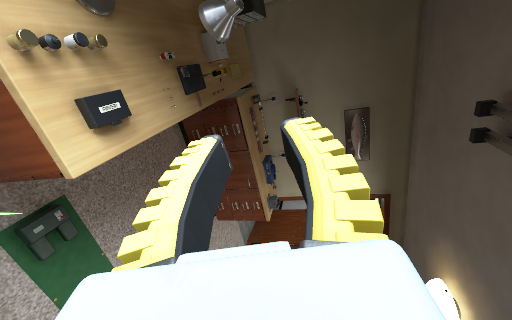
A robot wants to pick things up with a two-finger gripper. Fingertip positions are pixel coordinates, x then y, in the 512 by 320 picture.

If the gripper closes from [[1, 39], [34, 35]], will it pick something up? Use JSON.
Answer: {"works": true}

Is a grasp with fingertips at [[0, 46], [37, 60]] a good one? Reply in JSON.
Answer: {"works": false, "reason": "slips"}

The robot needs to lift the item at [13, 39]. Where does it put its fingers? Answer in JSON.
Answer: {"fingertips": [[8, 27], [33, 53]]}

